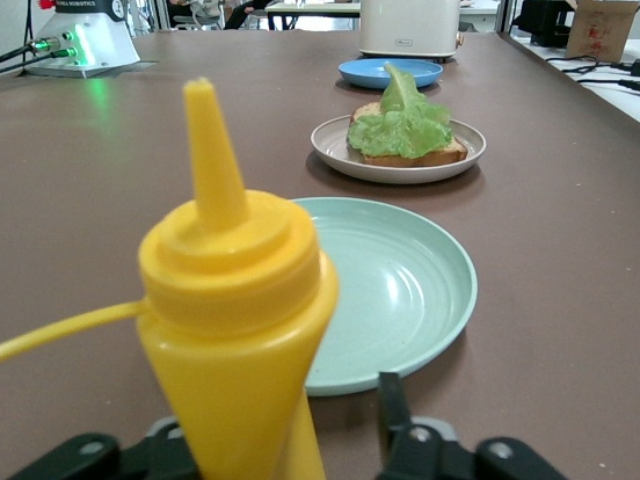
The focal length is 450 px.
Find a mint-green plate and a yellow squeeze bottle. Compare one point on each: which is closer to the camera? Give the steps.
Mint-green plate: pixel (408, 281), depth: about 31.2 cm
Yellow squeeze bottle: pixel (241, 282), depth: about 8.1 cm
Comparison: 8.1 < 31.2
Answer: yellow squeeze bottle
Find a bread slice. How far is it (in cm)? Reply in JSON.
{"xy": [452, 153], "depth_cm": 48.5}
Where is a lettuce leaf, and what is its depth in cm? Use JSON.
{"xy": [412, 125], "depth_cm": 48.7}
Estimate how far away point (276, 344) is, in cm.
8.7
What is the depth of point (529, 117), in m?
0.671
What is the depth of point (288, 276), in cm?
8.6
